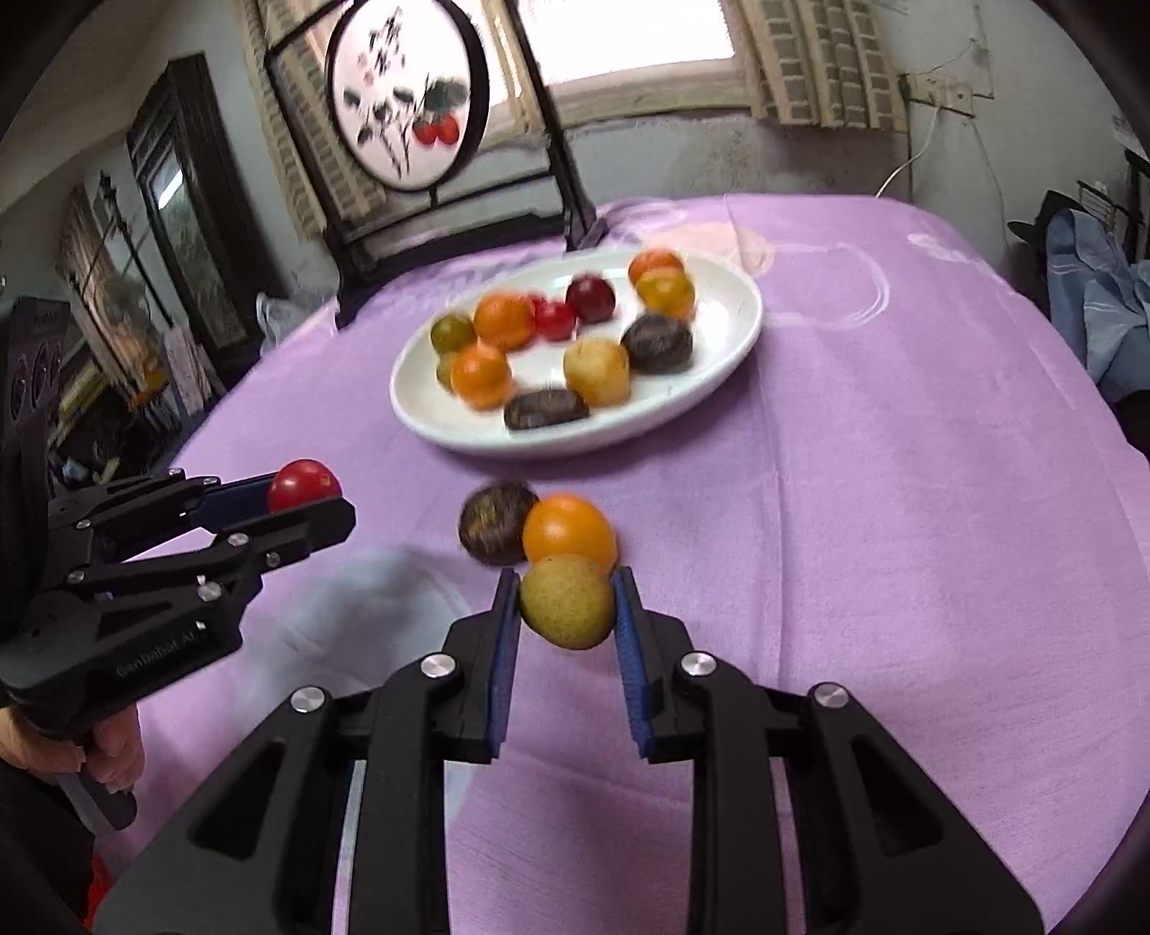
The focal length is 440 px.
Q: Would a leftward swipe starting at the red tomato @ <301, 482>, as seen by the camera, head toward the yellow-green fruit @ <565, 592>?
[A] yes [B] no
A: [B] no
Q: If the lens is focused on the wrinkled dark fruit @ <493, 517>, should I tell the photographer to turn the focus farther or nearer to sharpen the yellow-green fruit @ <565, 592>?
[A] farther [B] nearer
A: [B] nearer
Q: If this shot were printed on clear film and looked at from the back, would the wrinkled dark fruit @ <493, 517> appear on the right or left of the red tomato @ <301, 482>?
[A] left [B] right
A: [A] left
